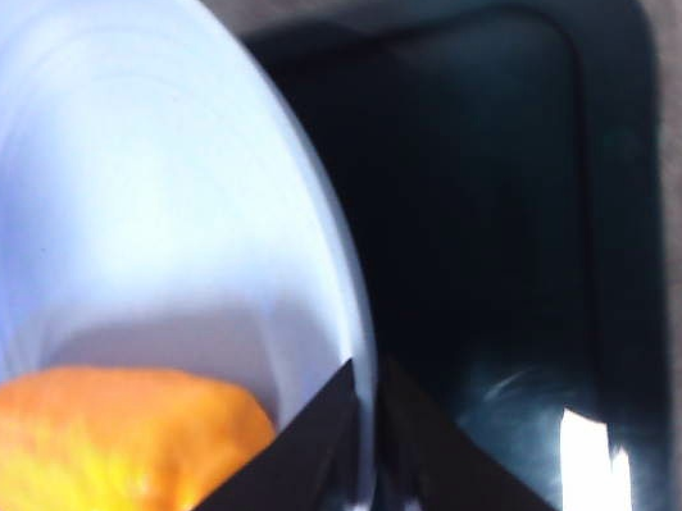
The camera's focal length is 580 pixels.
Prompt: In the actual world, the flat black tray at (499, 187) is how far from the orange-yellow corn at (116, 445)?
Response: around 106 mm

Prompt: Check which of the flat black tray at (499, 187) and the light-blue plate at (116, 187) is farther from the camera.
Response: the light-blue plate

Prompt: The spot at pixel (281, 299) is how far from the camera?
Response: around 146 mm

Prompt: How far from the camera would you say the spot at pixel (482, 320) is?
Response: around 131 mm

